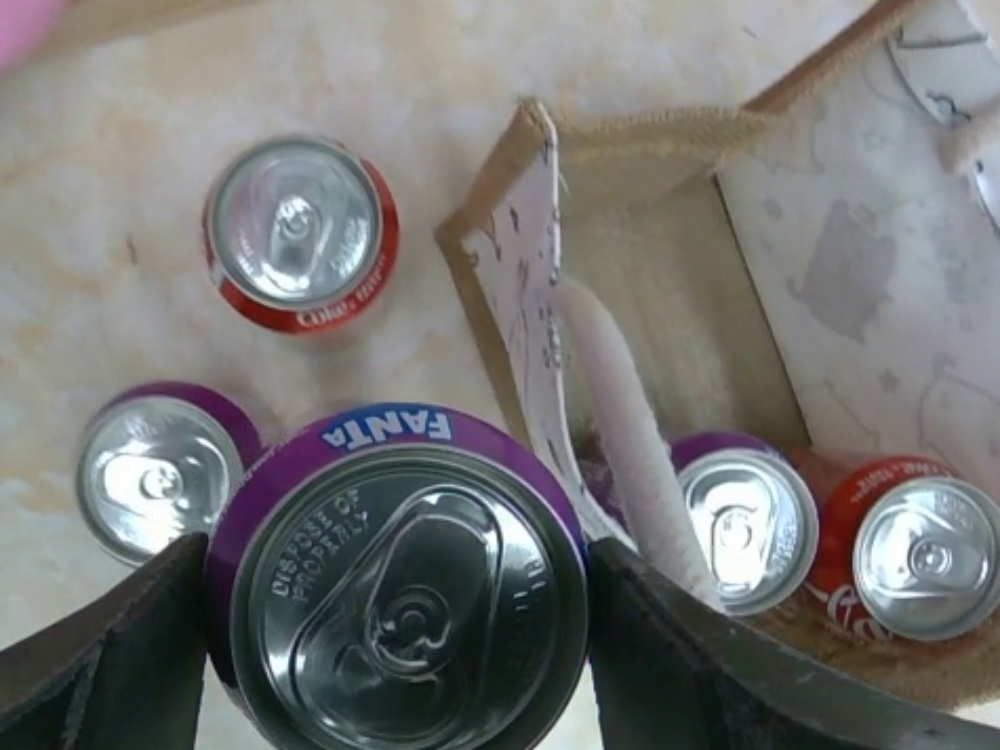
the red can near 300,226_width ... 6.1 centimetres
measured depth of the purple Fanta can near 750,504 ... 26.4 centimetres
